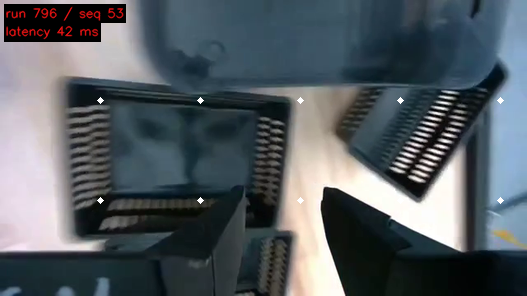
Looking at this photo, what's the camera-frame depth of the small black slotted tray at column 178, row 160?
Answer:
Approx. 9.6 inches.
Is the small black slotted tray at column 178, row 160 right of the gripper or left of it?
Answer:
Left.
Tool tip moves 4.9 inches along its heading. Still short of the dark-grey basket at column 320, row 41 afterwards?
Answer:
Yes.
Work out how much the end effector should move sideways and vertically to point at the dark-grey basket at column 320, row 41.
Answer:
1.8 inches right, 2.5 inches up.
